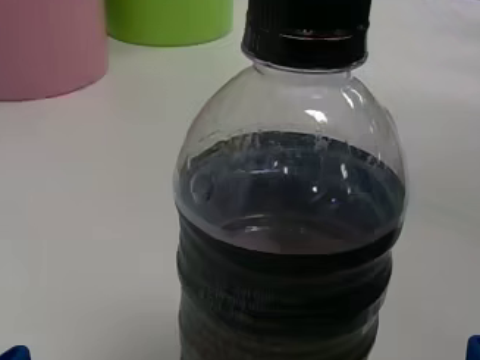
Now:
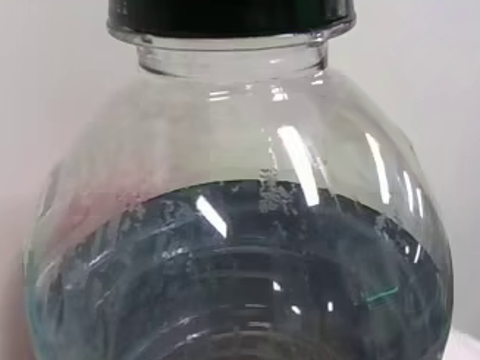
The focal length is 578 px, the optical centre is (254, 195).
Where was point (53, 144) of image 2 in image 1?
out of view
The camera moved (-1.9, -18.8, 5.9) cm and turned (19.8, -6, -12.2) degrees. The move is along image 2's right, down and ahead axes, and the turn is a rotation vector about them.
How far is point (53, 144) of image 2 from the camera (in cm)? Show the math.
In image 1: out of view, so can't triangulate
Estimated depth ≈ 48.9 cm
